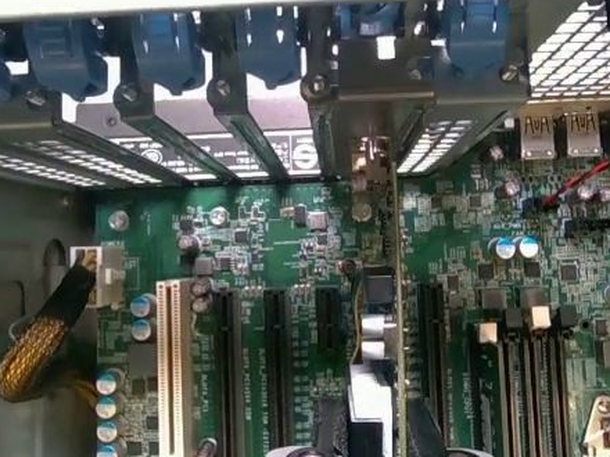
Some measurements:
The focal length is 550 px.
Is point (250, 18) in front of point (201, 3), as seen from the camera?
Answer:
No
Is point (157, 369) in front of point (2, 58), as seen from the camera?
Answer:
No
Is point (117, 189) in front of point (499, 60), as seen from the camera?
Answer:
No
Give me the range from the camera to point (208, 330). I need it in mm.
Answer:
I'd estimate 222 millimetres.
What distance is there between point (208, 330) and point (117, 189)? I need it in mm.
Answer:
approx 69 millimetres
